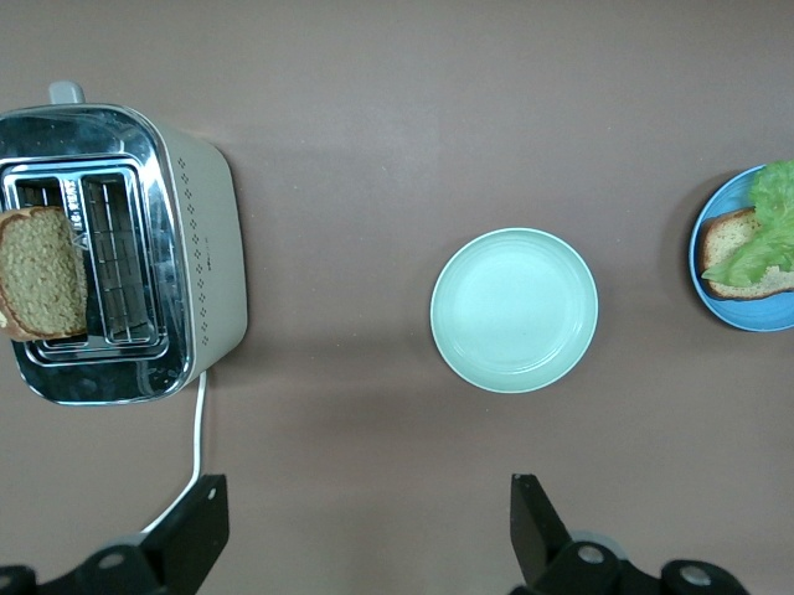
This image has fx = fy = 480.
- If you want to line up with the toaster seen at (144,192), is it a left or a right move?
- I'm going with left.
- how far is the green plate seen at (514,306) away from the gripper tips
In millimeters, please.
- Close to 447 mm.
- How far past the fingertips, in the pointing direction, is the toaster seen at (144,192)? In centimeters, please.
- Approximately 23.2 cm.
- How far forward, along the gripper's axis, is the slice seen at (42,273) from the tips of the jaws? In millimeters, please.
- Looks like 223 mm.
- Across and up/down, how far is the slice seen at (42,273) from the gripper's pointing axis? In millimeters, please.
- To center the slice seen at (42,273) on the tool axis, the gripper moves 277 mm to the left and 67 mm up.
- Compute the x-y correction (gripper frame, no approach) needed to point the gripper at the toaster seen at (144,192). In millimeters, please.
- Move 196 mm to the left and 131 mm up.
